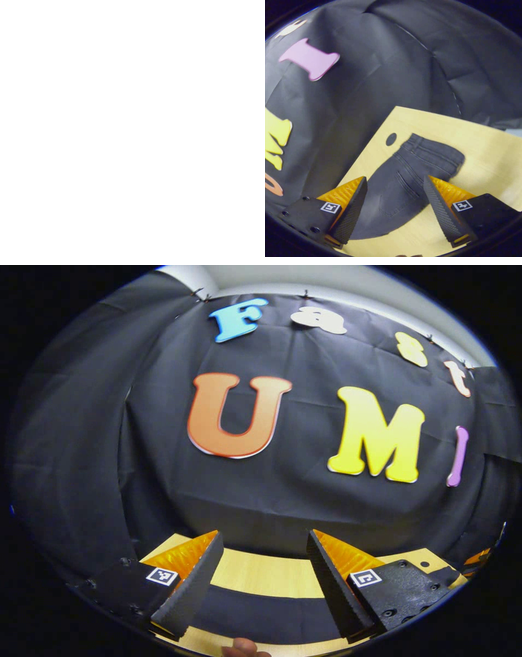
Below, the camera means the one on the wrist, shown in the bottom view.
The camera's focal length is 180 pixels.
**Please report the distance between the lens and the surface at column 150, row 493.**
Roughly 526 millimeters

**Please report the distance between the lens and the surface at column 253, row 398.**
Roughly 473 millimeters

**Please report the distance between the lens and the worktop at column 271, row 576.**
Roughly 392 millimeters

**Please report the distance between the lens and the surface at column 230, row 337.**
Roughly 475 millimeters

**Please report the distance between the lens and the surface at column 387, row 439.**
Roughly 437 millimeters

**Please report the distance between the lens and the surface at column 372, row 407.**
Roughly 435 millimeters

